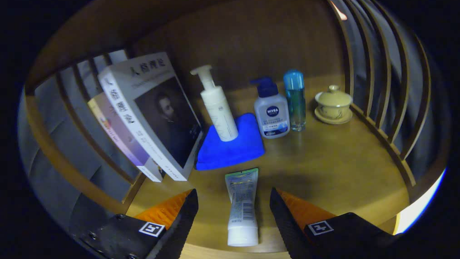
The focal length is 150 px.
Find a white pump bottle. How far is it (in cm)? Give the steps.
Pixel: (217, 105)
Edge pixels: (205, 108), (226, 99)
Apparent size = sqrt((226 - 205)^2 + (108 - 99)^2) = 23 px
True size ≈ 4.2 cm
Depth = focal length * true size / apparent size = 150 * 4.2 / 23 = 27.4 cm
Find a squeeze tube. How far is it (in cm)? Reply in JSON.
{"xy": [242, 206], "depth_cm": 16.7}
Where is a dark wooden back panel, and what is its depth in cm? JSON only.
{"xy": [250, 37], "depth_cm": 25.0}
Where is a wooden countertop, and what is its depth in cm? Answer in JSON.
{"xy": [332, 169], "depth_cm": 19.6}
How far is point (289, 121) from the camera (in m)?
0.28
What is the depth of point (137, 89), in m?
0.18
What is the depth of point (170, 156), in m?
0.24
